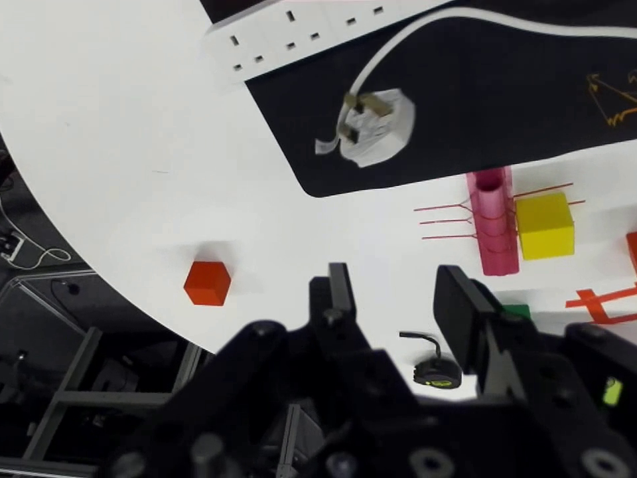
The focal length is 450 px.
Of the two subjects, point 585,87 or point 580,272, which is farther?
point 580,272

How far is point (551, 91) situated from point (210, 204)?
0.401 meters

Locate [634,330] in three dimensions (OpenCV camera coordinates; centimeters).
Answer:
(44.7, 13.0, 66.0)

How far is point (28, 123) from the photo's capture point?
521 millimetres

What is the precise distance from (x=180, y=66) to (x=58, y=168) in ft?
0.829

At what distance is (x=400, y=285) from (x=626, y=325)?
32.5cm

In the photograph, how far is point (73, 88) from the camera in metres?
0.475

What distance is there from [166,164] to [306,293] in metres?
0.298

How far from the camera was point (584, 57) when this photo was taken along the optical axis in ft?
1.252

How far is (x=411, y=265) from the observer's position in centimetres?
62.9

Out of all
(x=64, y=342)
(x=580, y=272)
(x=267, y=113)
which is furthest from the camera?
(x=64, y=342)

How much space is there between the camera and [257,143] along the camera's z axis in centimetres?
49.9

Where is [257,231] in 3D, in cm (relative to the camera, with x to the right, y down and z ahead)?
(-8.3, -1.0, 61.9)

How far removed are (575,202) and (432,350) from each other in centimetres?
39.1

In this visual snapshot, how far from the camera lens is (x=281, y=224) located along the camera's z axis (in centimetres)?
60.2

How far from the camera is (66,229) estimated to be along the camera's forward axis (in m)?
0.674

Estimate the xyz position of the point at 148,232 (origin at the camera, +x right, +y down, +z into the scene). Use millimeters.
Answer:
(-247, -10, 653)

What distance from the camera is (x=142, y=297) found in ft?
2.644

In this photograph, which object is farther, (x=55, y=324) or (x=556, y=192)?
(x=55, y=324)

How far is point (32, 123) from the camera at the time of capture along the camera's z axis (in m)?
0.520

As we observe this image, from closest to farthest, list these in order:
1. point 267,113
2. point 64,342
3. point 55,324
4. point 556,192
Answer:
point 267,113, point 556,192, point 55,324, point 64,342

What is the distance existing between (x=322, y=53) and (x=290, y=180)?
16.6cm

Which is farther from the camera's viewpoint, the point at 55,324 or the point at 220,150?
the point at 55,324
